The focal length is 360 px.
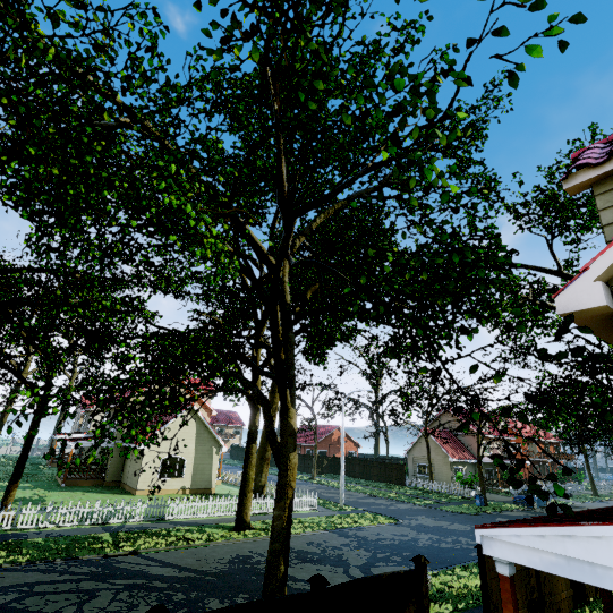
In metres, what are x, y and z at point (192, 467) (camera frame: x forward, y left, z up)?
(28.02, 8.94, -12.47)

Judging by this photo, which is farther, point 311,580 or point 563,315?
point 311,580

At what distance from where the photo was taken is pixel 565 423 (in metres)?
16.6

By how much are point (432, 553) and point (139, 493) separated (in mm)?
19551

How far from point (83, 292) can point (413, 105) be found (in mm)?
11893

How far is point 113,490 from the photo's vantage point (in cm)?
2703

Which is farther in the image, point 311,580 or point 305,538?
point 305,538

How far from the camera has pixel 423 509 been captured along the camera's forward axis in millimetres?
29337

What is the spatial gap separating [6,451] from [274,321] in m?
61.4

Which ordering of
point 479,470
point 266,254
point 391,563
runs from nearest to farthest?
1. point 266,254
2. point 391,563
3. point 479,470

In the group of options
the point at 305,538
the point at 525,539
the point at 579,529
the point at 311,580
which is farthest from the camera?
the point at 305,538

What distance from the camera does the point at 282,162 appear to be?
5.75 m

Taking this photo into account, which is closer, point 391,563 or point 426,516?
point 391,563

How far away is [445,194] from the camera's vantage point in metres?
3.78

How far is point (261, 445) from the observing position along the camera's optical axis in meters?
28.9

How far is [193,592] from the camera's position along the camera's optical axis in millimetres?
11325

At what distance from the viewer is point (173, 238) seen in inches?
347

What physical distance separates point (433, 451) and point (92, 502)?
36.6 m

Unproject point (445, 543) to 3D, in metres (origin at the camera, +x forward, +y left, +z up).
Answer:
(19.36, -7.26, -12.40)

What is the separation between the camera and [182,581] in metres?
12.0

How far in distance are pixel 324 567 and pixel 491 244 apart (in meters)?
14.3

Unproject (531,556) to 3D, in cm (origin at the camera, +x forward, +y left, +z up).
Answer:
(448, -270, -301)

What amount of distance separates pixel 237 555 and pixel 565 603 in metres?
11.4
